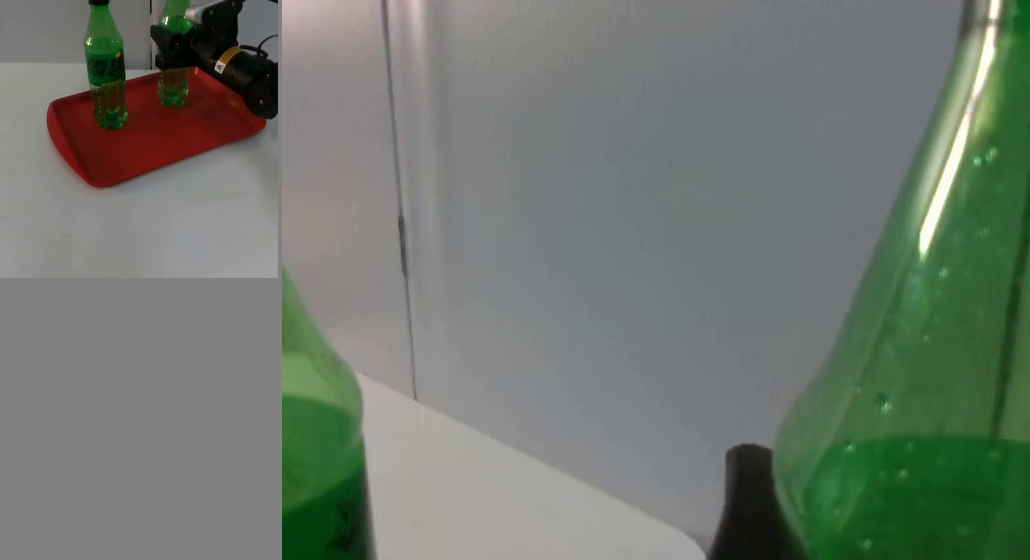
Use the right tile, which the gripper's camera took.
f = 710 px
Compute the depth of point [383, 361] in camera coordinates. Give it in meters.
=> 0.559 m
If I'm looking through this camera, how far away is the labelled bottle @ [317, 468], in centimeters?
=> 57.3 cm
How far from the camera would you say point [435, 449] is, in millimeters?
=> 472 mm
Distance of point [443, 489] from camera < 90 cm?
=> yes
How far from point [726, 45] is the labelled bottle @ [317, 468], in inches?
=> 18.6 in
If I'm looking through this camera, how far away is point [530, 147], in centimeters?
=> 39.3 cm
